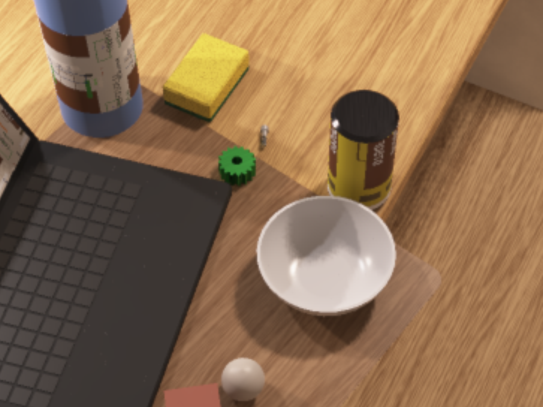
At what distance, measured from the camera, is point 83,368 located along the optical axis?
45.12 inches

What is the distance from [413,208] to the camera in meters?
2.236

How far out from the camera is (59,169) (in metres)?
1.279

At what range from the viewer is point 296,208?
1218mm

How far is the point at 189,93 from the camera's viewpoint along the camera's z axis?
1316 mm

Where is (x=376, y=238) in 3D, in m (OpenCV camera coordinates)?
(0.103, 0.035, 1.210)

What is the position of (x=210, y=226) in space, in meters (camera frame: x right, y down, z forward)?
(-0.061, 0.023, 1.237)

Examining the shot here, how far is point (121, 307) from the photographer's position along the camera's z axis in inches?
46.61

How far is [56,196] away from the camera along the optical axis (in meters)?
1.260

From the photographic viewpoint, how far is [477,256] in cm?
217.4

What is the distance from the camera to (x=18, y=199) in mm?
1259

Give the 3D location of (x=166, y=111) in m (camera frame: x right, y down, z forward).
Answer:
(-0.112, -0.099, 1.340)
